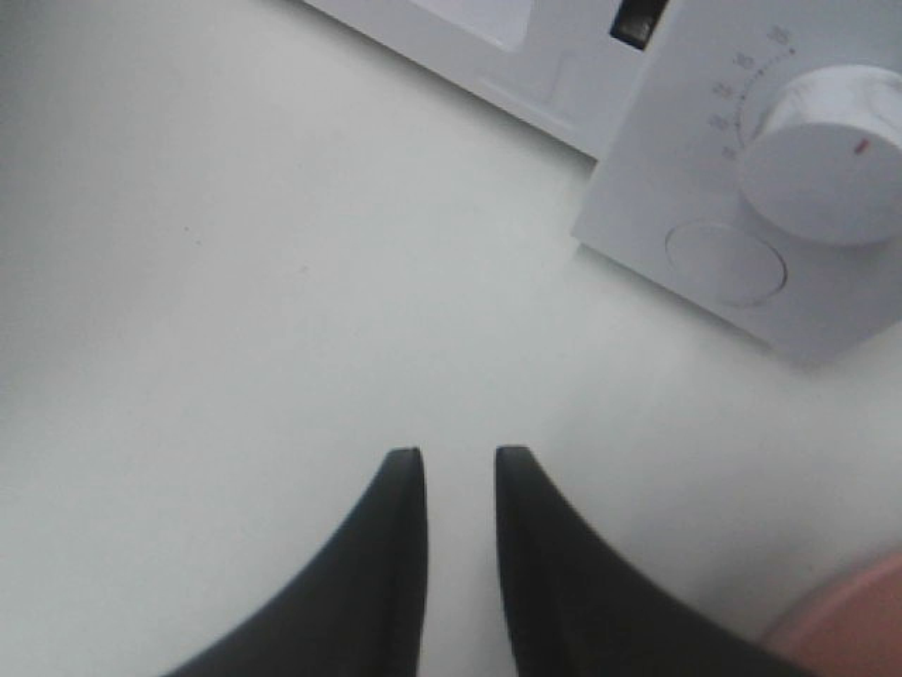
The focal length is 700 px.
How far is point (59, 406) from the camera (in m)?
0.222
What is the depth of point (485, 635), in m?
0.207
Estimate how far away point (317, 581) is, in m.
0.079
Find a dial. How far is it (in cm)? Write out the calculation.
Location: (825, 157)
Endpoints: (819, 68), (819, 241)
Apparent size = 241 - 68 = 173 px
Actual size ≈ 3.8 cm
Depth = focal length * actual size / apparent size = 700 * 3.8 / 173 = 15.4 cm
